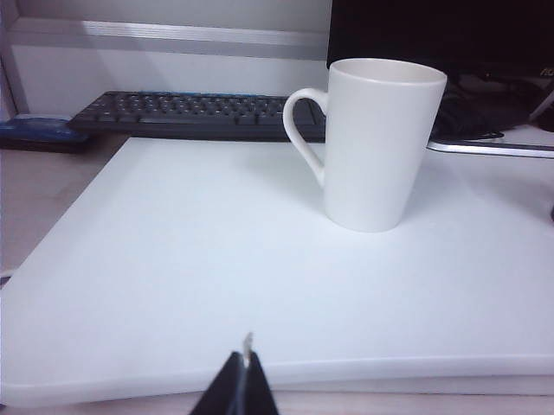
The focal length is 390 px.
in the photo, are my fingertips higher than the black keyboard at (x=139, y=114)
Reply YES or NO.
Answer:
NO
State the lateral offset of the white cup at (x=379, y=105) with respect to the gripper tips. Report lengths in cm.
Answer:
Right by 7.2 cm
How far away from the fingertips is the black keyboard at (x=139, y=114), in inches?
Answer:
16.9 in
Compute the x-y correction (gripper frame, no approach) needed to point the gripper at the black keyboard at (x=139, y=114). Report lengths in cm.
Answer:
Left by 16.4 cm, then down by 4.9 cm
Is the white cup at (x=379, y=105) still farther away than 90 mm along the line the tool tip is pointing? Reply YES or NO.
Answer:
YES
